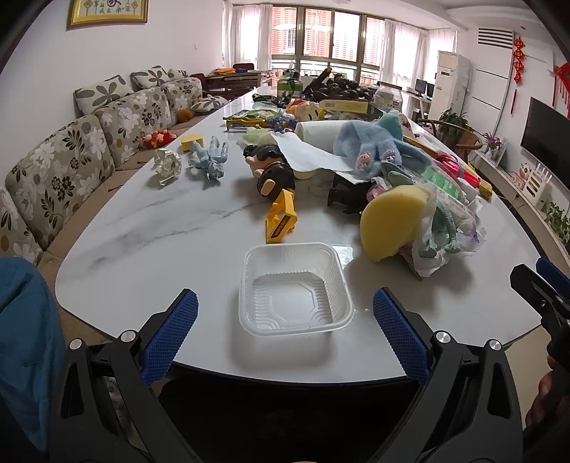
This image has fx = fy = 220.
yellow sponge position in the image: [391, 221]
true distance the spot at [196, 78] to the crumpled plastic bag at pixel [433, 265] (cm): 279.3
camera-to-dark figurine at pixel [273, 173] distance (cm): 21.8
